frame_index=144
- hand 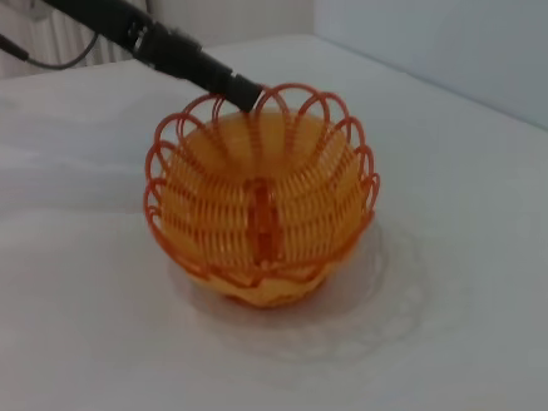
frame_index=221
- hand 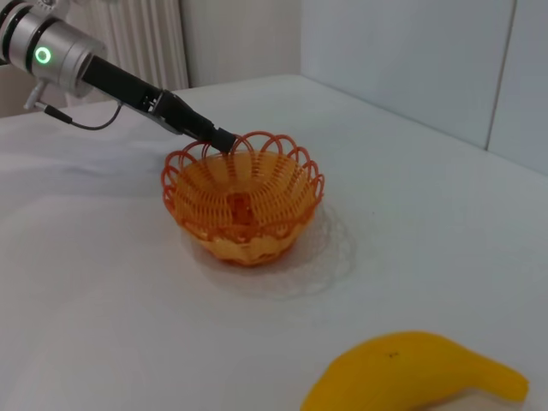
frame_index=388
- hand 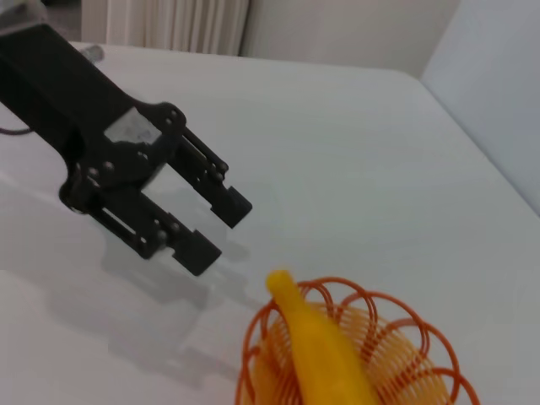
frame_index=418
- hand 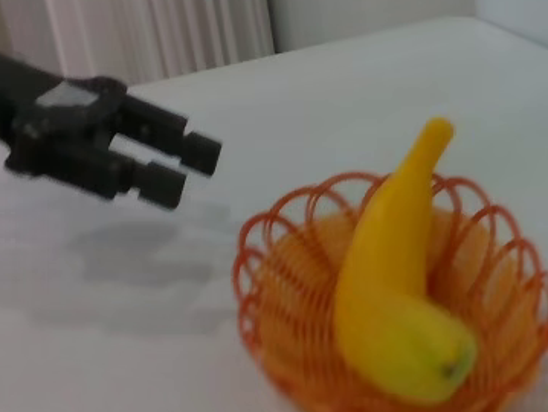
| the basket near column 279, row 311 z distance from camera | 15.4 inches |
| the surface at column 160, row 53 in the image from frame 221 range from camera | 56.0 inches |
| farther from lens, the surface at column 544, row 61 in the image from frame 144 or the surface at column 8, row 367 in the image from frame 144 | the surface at column 544, row 61 in the image from frame 144 |
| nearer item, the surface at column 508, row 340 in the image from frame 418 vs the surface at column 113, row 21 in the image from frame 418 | the surface at column 508, row 340 in the image from frame 418 |
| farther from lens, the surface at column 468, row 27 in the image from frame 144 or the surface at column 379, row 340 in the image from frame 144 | the surface at column 468, row 27 in the image from frame 144 |
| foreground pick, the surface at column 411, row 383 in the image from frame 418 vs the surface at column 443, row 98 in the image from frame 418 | the surface at column 411, row 383 in the image from frame 418 |
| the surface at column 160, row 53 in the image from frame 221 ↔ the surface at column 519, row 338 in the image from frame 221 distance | 51.6 inches |
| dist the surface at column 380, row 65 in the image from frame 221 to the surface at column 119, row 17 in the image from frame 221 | 35.9 inches |
